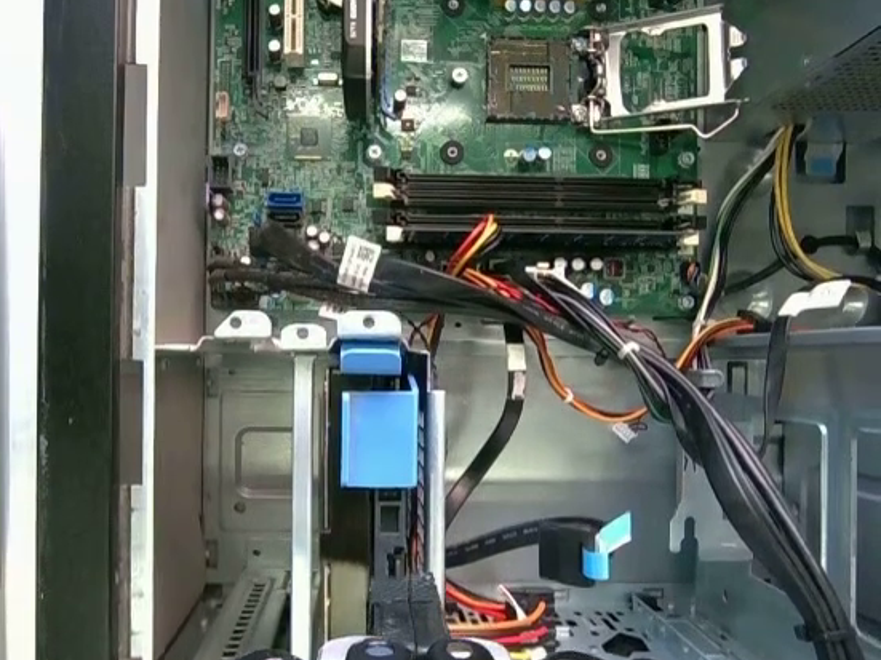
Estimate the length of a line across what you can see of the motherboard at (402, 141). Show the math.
Actual span ≈ 24.1 cm
Opposite edges: (213, 141), (697, 141)
Span in the image = 697 − 213 = 484 px
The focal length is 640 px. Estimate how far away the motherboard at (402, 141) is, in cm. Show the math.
Distance from the camera = focal length × actual span ÷ span in the image = 640 × 24.1 ÷ 484 = 31.9 cm
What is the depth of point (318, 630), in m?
0.178
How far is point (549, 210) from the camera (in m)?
0.312
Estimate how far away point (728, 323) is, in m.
0.291
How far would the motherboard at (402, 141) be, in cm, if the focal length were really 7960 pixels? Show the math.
Distance from the camera = focal length × actual span ÷ span in the image = 7960 × 24.1 ÷ 484 = 396.4 cm
